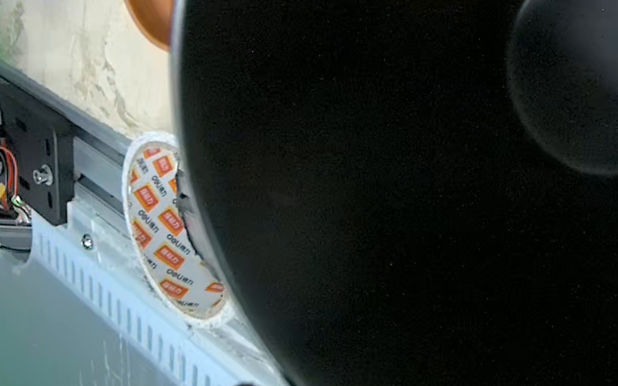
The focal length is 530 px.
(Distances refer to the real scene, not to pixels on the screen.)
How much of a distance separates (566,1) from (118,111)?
277 mm

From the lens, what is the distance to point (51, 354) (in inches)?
19.65

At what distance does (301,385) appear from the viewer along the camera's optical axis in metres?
0.091

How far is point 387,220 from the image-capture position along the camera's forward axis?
113 mm

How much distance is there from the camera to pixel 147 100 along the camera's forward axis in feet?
1.048

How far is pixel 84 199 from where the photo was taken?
1.323 ft

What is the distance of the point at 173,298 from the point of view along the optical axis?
30.7cm

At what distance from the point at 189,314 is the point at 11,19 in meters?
0.242

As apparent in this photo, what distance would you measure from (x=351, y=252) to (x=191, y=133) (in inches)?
1.38

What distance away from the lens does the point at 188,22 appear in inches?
3.58

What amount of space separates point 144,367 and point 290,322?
32.2 cm

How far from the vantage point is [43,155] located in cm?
40.7

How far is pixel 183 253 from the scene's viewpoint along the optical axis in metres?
0.324

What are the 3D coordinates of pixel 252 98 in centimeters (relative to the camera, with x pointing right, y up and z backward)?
(-0.9, 1.6, -10.1)

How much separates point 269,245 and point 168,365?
0.292 metres

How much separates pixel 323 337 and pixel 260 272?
1.5 centimetres

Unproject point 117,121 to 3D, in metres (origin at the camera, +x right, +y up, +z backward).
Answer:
(-0.102, 0.041, -0.349)

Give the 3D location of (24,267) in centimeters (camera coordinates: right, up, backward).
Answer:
(-20.1, -4.7, -49.7)

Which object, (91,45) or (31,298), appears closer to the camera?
(91,45)
